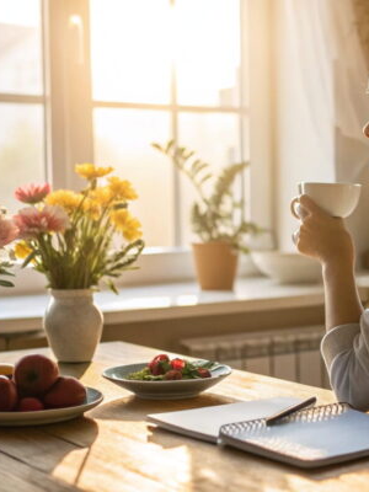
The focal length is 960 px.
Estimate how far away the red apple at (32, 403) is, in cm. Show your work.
Edge pixels: (16, 406), (43, 404)
Real span ≈ 4.3 cm
Span in pixels = sqrt((43 - 16)^2 + (406 - 404)^2) = 27 px
Distance from the camera = focal length * real span / span in pixels = 960 * 4.3 / 27 = 152.9 cm
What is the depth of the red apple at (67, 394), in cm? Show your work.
Edge pixels: (42, 397), (86, 396)
Real span ≈ 7.2 cm
Span in pixels = sqrt((86 - 42)^2 + (397 - 396)^2) = 44 px
Distance from the camera = focal length * real span / span in pixels = 960 * 7.2 / 44 = 157.1 cm
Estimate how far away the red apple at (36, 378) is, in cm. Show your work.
Edge pixels: (12, 375), (59, 375)
Real span ≈ 7.6 cm
Span in pixels = 59 - 12 = 47 px
Distance from the camera = focal length * real span / span in pixels = 960 * 7.6 / 47 = 155.2 cm
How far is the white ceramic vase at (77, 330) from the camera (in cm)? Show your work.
Edge pixels: (73, 289), (73, 363)
Real span ≈ 16.3 cm
Span in pixels = 363 - 289 = 74 px
Distance from the camera = focal length * real span / span in pixels = 960 * 16.3 / 74 = 211.5 cm
